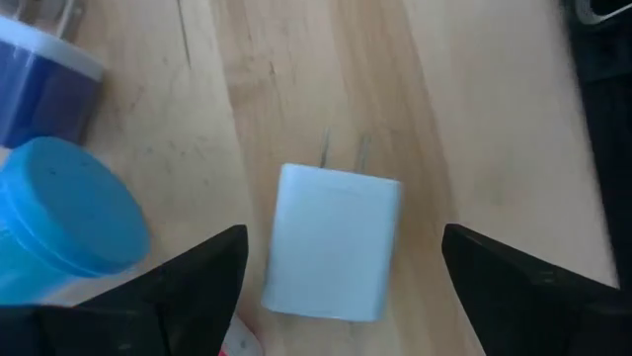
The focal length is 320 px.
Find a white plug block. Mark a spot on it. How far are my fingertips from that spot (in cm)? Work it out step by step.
Where the fingertips would meet: at (348, 237), depth ~ 11.0 cm
White plug block: at (331, 243), depth ~ 9.9 cm
Ahead = object depth - fingertip depth = 9.9 - 11.0 = -1.1 cm
Right of the fingertips ~ -0.6 cm
Down from the fingertips ~ 0.0 cm
Total distance = sqrt(ahead**2 + right**2 + down**2) = sqrt((-1.1)**2 + (-0.6)**2 + 0.0**2) = 1.3 cm
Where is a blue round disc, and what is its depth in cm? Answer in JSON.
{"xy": [59, 214], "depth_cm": 8.0}
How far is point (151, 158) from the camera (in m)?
0.118
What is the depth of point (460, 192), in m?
0.131
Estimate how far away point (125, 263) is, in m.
0.092
